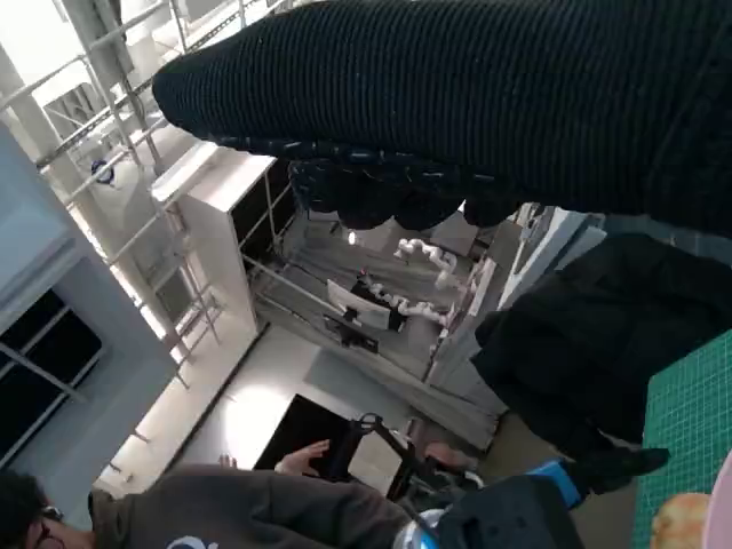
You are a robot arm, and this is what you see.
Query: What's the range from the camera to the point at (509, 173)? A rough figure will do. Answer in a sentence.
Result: Relative to the camera, the point at (509, 173) sits at a depth of 6 centimeters.
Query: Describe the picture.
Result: A tilted view of an indoor workspace shows a person in a dark top, a large ribbed black object across the top, metal railings, and white robot arms in the background.
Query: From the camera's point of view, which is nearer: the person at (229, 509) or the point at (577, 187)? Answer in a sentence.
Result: Of the person at (229, 509) and the point at (577, 187), the lower depth value goes to the point at (577, 187).
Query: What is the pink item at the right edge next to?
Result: A tan, bread-like item
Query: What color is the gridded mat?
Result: The gridded mat is green.
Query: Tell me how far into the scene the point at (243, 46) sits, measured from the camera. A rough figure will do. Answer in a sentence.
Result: The estimated depth of the point at (243, 46) from the camera is 7 centimeters.
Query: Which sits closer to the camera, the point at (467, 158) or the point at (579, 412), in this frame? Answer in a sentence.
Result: Of the point at (467, 158) and the point at (579, 412), the lower depth value goes to the point at (467, 158).
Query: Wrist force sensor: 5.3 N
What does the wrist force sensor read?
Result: The wrist force sensor reads 5.3 N.
